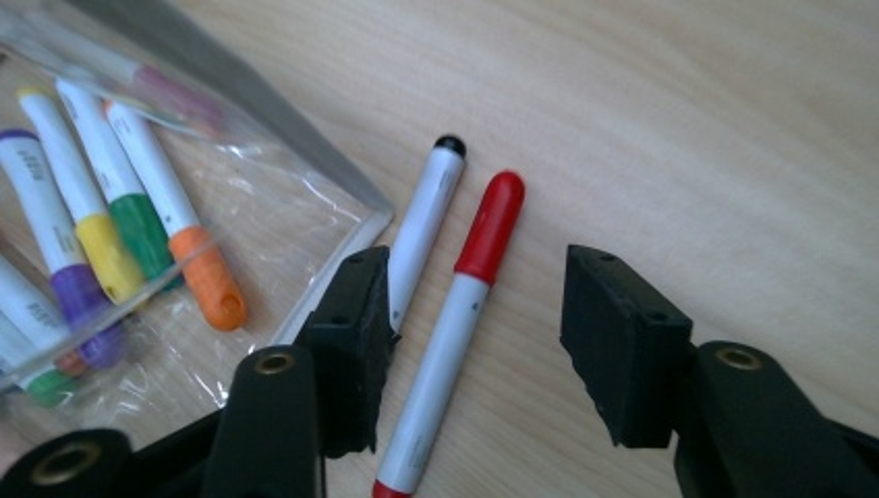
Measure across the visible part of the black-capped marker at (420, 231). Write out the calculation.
Real span ≈ 1.4 cm
Endpoints: (401, 224), (434, 237)
Span in pixels = √((434 − 401)² + (237 − 224)²) = 35 px
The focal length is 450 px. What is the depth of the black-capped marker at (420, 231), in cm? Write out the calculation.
Depth = focal length × real span ÷ span in pixels = 450 × 1.4 ÷ 35 = 18.0 cm
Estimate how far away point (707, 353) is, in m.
0.070
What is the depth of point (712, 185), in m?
0.186
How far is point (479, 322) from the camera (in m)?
0.184
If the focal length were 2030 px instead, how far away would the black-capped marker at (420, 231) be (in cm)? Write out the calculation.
Depth = focal length × real span ÷ span in pixels = 2030 × 1.4 ÷ 35 = 81.2 cm
